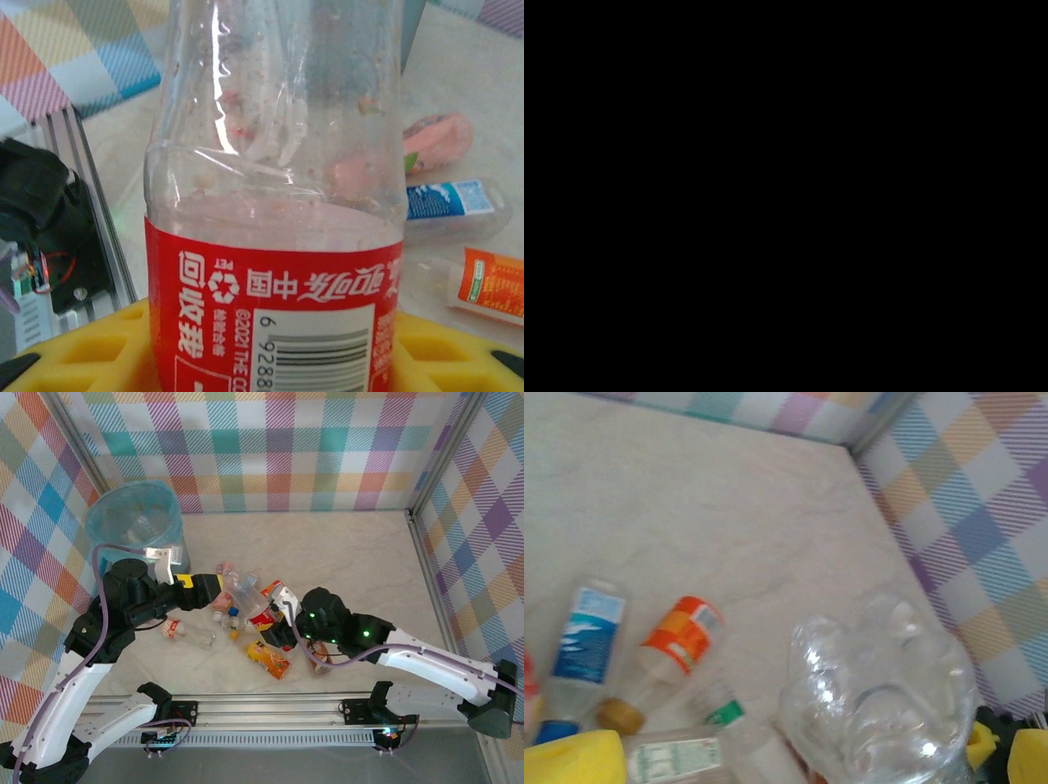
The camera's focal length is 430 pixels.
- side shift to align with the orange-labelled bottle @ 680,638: 13.2 centimeters left
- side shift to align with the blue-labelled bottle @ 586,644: 19.8 centimeters left
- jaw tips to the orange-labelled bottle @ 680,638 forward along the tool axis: 29.1 centimeters
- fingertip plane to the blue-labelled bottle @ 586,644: 24.4 centimeters
